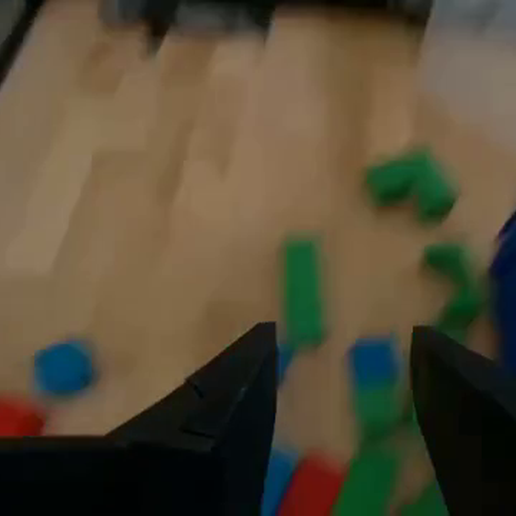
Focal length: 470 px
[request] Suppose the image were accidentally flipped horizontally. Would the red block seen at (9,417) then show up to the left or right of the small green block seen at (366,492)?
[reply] right
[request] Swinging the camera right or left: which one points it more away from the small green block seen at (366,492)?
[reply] left
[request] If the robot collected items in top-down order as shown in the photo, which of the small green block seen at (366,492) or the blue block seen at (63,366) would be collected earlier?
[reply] the blue block
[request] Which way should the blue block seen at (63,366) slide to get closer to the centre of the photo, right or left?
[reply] right
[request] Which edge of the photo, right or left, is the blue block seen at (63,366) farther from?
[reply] right
